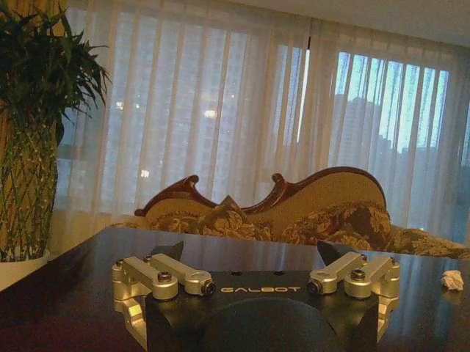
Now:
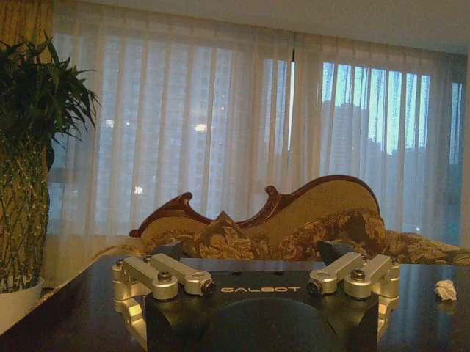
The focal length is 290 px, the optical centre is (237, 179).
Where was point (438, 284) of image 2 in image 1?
[445, 273]
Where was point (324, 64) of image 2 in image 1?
[340, 53]
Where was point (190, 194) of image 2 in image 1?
[197, 177]
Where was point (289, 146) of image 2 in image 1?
[299, 136]
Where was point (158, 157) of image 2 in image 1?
[167, 139]
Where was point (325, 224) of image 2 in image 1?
[330, 215]
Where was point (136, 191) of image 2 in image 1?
[143, 174]
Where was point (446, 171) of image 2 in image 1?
[457, 170]
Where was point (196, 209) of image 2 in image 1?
[202, 193]
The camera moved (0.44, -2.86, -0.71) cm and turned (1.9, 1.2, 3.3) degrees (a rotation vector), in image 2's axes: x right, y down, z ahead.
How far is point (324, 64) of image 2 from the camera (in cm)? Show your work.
Same point in image 1: (340, 53)
Lens distortion: small
With the camera's turn undone = (340, 53) rotated by (-1.9, -1.2, -3.3) degrees = (325, 60)
Parallax in y = 60 - 64 = -4 px, too small to triangulate
Depth ≈ 263.9 cm
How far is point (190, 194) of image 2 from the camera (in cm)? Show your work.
Same point in image 1: (197, 177)
Lens distortion: small
With the camera's turn undone = (197, 177) rotated by (-1.9, -1.2, -3.3) degrees = (191, 189)
Parallax in y = 189 - 194 = -5 px, too small to triangulate
Depth ≈ 187.1 cm
